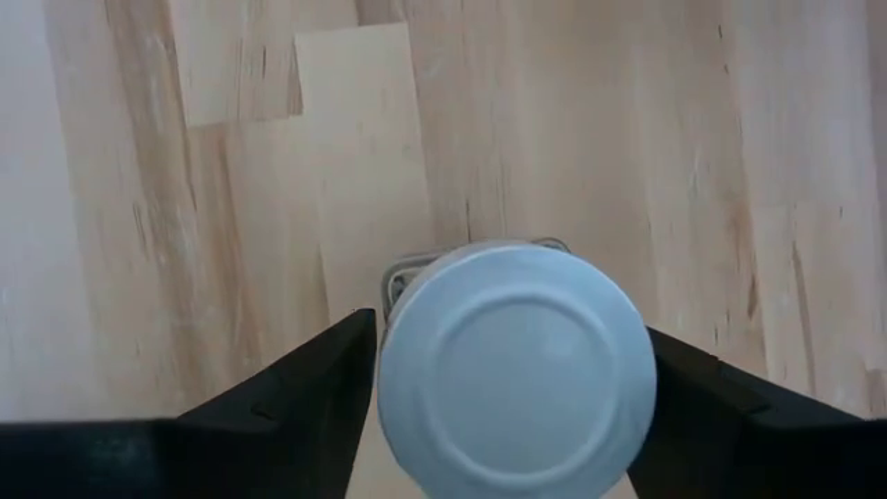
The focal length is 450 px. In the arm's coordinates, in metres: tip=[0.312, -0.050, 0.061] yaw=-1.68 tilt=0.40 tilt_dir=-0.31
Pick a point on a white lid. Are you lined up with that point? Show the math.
White lid: pixel (519, 366)
Spot straight below the gripper: (484, 327)
Offset right in the picture ~ -0.002 m
Offset up in the picture ~ -0.001 m
Picture right, in the arm's axes = (cos(yaw), sin(yaw)) = (cos(-1.68), sin(-1.68)) = (-0.109, -0.994)
Picture up, in the arm's axes = (-sin(yaw), cos(yaw)) = (0.994, -0.109)
Move = offset right * picture right + offset up * picture up = -0.002 * (-0.109, -0.994) + (-0.001) * (0.994, -0.109) = (-0.001, 0.002) m
Target = tip + move = (0.312, -0.050) + (-0.001, 0.002) = (0.311, -0.048) m
Distance to move = sqrt((-0.001)**2 + 0.002**2) = 0.002 m
Lined up (within 0.02 m)? 0.002 < 0.02, so yes
